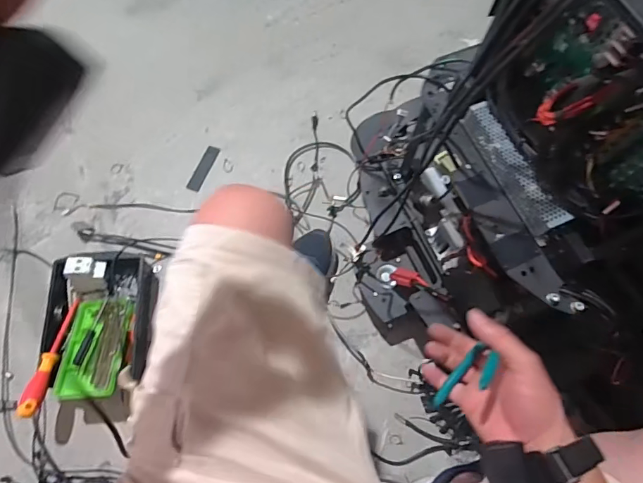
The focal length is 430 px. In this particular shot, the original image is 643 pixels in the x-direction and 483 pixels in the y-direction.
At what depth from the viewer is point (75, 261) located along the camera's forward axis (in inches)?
33.30

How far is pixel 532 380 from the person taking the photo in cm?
37.7

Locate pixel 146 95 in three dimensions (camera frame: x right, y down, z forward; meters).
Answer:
(-0.442, -0.369, 1.089)

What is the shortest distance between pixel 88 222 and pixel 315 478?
80.8 cm

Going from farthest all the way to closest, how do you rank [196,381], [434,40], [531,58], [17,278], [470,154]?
[434,40], [17,278], [470,154], [531,58], [196,381]

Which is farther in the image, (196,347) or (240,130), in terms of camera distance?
(240,130)

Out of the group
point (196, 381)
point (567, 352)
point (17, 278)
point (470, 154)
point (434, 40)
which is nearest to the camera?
point (196, 381)

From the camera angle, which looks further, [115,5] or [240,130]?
[115,5]

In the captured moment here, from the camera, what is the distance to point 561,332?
77.4 cm

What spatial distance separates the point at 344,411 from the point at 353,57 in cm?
95.5

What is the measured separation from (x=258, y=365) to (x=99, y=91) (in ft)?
3.144

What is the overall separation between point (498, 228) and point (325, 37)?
0.836m

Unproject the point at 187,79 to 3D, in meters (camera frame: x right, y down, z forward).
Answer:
(-0.349, -0.423, 1.118)

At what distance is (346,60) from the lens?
3.681 feet

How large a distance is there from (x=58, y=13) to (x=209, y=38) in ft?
1.369

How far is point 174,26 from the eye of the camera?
3.925 feet

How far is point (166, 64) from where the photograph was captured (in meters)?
1.139

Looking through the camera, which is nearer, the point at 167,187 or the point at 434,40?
the point at 167,187

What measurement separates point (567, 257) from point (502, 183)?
0.392 feet

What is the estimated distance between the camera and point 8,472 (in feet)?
2.606

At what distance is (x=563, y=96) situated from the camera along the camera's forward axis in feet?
1.470

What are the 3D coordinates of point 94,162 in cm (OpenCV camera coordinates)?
(-53.2, -18.5, 101.4)

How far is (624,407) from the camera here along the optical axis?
758 mm
